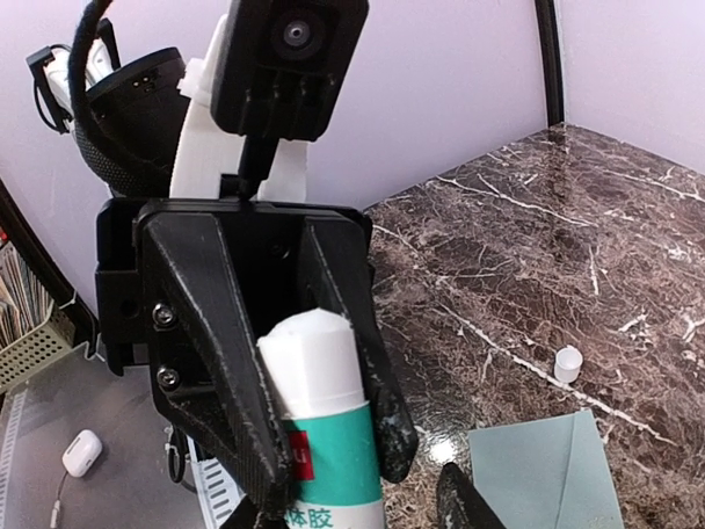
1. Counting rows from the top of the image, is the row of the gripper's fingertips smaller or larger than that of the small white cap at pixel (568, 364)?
larger
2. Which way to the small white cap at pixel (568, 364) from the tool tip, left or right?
right
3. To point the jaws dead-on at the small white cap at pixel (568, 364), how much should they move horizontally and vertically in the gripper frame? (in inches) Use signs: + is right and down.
7.0, 4.3
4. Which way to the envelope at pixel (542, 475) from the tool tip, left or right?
right
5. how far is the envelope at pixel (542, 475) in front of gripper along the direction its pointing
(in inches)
4.2
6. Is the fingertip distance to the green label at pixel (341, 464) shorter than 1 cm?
nope
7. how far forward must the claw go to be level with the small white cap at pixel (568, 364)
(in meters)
0.183
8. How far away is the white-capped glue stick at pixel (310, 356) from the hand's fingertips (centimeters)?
4.3
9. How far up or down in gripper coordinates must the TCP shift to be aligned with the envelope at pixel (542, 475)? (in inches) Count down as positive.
6.3
